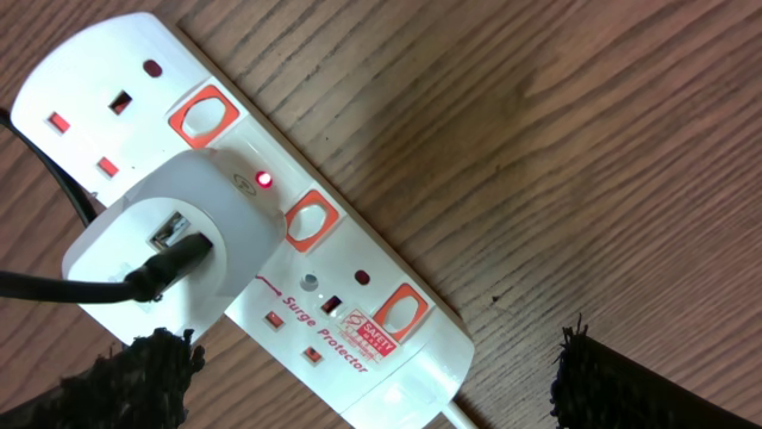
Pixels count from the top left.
Prompt: sideways and vertical correction to aim the gripper at the small red light at (263,180) in cm? Use a full sentence.
Response: The horizontal and vertical correction to target the small red light at (263,180) is 4.4 cm left and 2.1 cm up.

Prompt: Please estimate the fingertips' distance from the white adapter at (142,232). Use cm. Use a full sentence.
Response: Measured at the fingertips, my distance to the white adapter at (142,232) is 7.9 cm.

Prompt: How far ahead of the fingertips, along the approach axis, is the charger at (167,257) in cm? Use a full sentence.
Response: The axial distance from the jaws to the charger at (167,257) is 1.3 cm.

Prompt: on the wrist cam picture how far up or down is the charger at (167,257) from where the fingers aim
Use cm. Use a full sentence.
Response: In the wrist view, the vertical jog that puts the tool tip in line with the charger at (167,257) is 1.9 cm up.

Prompt: Please report the left/right offset of the socket at (370,303) from the gripper. Use cm. Use a full sentence.
Response: Compared with the fingertips, the socket at (370,303) sits off to the side by 0.3 cm left.

Prompt: I'm aiming for the charger at (167,257): left or right from here? Use a full sentence.
Response: For alignment with the charger at (167,257), the direction of travel is left.

